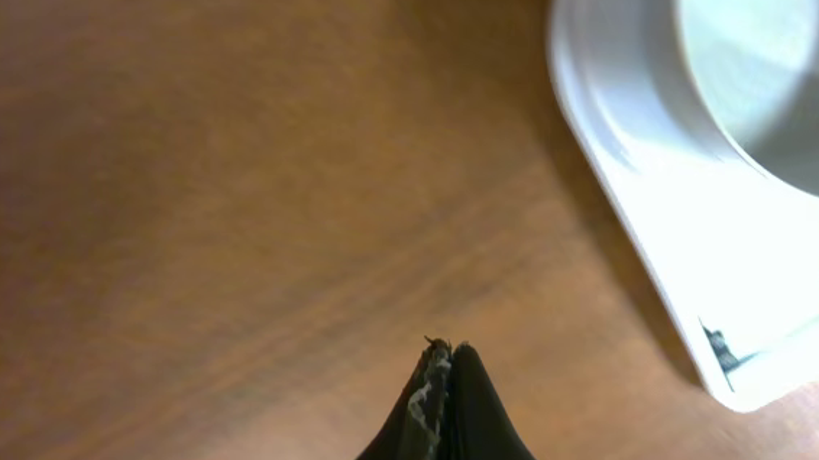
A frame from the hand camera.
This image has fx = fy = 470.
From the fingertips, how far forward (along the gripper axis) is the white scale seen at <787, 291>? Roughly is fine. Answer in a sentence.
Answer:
The along-axis distance from the fingertips to the white scale seen at <787, 291> works out to 4 inches.
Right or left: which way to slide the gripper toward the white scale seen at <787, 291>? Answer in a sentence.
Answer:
The white scale seen at <787, 291> lies to the gripper's right.
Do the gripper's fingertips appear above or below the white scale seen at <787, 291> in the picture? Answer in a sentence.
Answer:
The gripper's fingertips appear below the white scale seen at <787, 291> in the picture.
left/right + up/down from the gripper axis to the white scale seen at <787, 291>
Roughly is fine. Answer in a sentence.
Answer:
The sideways and vertical offset from the gripper's axis to the white scale seen at <787, 291> is 6 inches to the right and 2 inches down.
